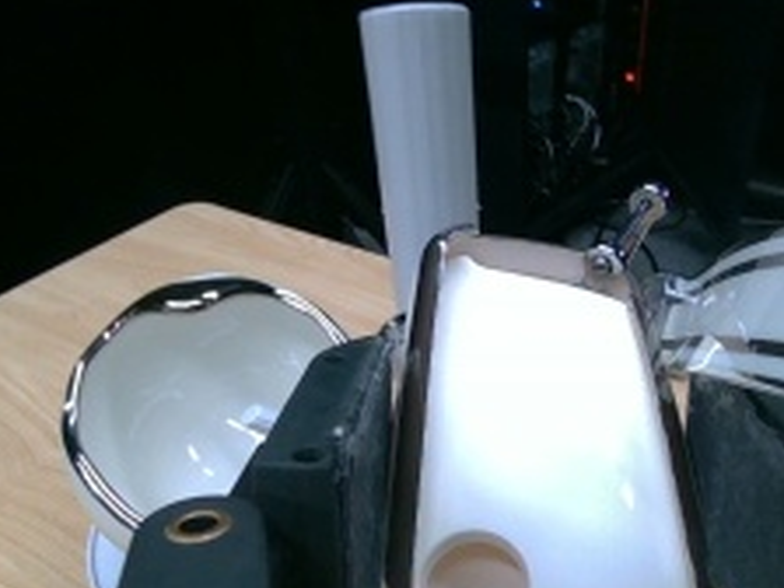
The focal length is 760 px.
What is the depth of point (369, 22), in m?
0.14
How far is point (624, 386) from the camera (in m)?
0.10
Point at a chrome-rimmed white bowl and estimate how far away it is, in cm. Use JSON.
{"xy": [183, 383], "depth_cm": 35.8}
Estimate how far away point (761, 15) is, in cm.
135.5
